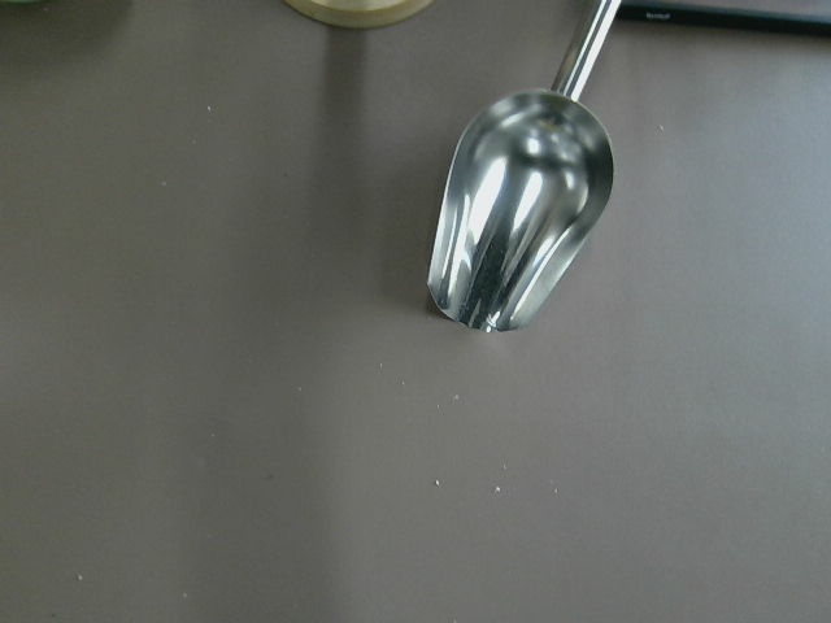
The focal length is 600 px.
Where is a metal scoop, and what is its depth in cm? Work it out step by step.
Location: (520, 234)
Endpoints: (457, 144), (611, 179)
Span in pixels = √((611 − 457)² + (179 − 144)²) = 158 px
Physical span ≈ 9.5 cm
Depth = focal length × physical span / span in pixels = 600 × 9.5 / 158 = 36.1 cm
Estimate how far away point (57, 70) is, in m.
0.388
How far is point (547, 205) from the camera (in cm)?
37.7
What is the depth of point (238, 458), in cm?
38.1
